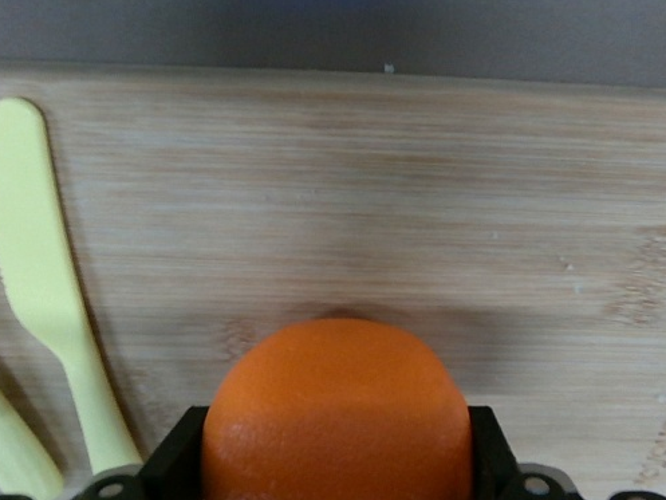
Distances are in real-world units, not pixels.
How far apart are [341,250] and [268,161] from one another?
0.107 ft

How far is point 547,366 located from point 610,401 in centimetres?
3.1

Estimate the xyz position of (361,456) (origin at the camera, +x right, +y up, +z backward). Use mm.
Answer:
(6, -46, -117)

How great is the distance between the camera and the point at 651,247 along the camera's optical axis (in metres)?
0.14

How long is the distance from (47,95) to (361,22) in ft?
0.26

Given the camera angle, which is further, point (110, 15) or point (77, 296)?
point (77, 296)

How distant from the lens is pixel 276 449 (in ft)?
0.39

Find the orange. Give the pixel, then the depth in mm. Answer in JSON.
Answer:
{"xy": [337, 430], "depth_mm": 119}

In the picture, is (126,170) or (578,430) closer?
(126,170)

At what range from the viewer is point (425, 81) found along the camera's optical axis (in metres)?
0.13

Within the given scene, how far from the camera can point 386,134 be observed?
0.13 m

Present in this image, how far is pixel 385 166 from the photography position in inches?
5.35

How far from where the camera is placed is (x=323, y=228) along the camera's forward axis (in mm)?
146

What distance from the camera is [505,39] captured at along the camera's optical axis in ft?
0.42

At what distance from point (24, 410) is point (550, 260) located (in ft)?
0.60

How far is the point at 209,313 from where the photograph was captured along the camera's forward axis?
163 millimetres

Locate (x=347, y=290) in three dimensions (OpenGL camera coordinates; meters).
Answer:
(0.005, -0.012, -0.156)

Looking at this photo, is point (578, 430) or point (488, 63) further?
point (578, 430)
